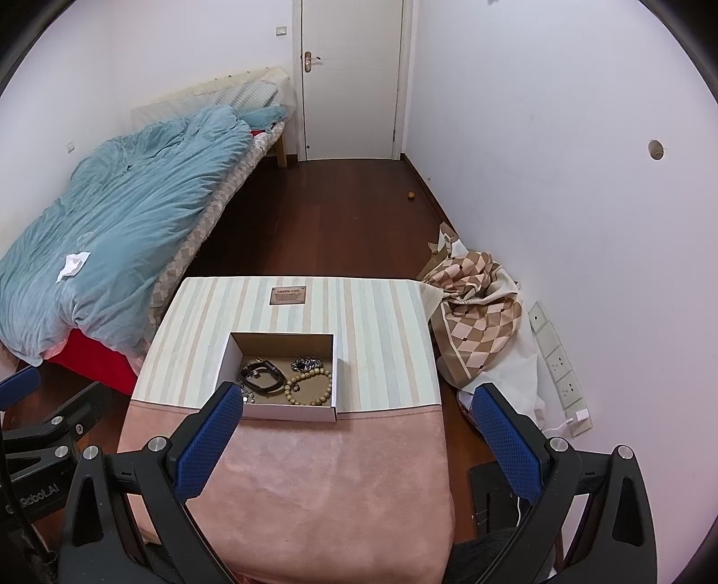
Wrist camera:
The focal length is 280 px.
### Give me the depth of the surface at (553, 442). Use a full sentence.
From the lens, the surface at (553, 442) is about 0.065 m away.

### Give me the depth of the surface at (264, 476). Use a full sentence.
From the lens, the surface at (264, 476) is about 0.333 m away.

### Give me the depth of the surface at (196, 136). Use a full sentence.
From the lens, the surface at (196, 136) is about 1.157 m away.

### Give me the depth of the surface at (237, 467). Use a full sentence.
From the lens, the surface at (237, 467) is about 0.337 m away.

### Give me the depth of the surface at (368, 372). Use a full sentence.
From the lens, the surface at (368, 372) is about 0.458 m away.

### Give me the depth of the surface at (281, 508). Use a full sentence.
From the lens, the surface at (281, 508) is about 0.304 m away.

